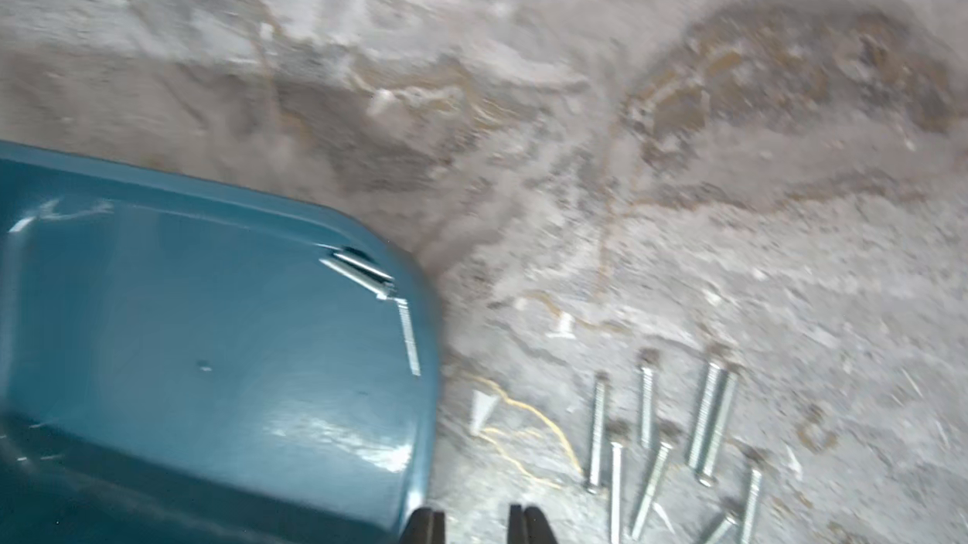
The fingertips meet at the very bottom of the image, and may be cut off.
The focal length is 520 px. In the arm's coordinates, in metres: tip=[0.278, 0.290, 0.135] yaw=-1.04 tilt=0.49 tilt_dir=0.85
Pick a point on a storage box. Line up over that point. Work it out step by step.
Storage box: pixel (131, 392)
Spot straight below the gripper: (540, 368)
Error right in the image ≈ -0.194 m
Error up in the image ≈ -0.018 m
Image right, in the arm's axes = (cos(yaw), sin(yaw)) = (cos(-1.04), sin(-1.04)) = (0.506, -0.862)
Image up, in the arm's axes = (-sin(yaw), cos(yaw)) = (0.862, 0.506)
Move = error right × image right + error up × image up = -0.194 × (0.506, -0.862) + (-0.018) × (0.862, 0.506) = (-0.114, 0.158) m
Target = tip + move = (0.278, 0.290) + (-0.114, 0.158) = (0.164, 0.448) m
Length of the move = √((-0.114)² + 0.158²) = 0.195 m
Lined up to begin with (within 0.02 m)? 0.195 ≥ 0.02, so no
